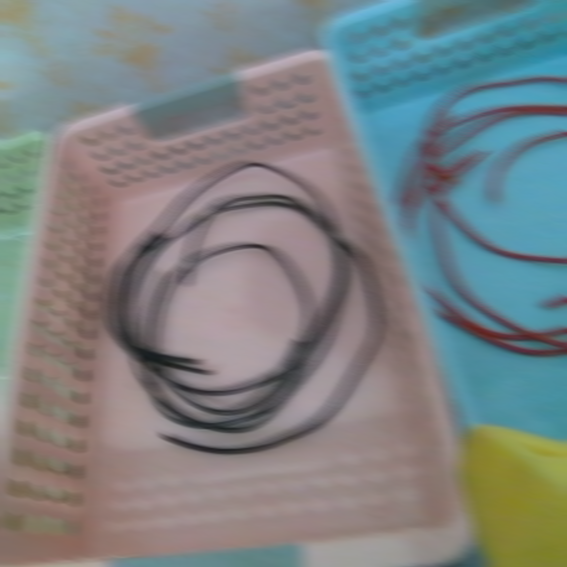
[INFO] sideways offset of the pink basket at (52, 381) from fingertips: Left: 10.3cm.
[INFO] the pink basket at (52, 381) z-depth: 28.8cm.
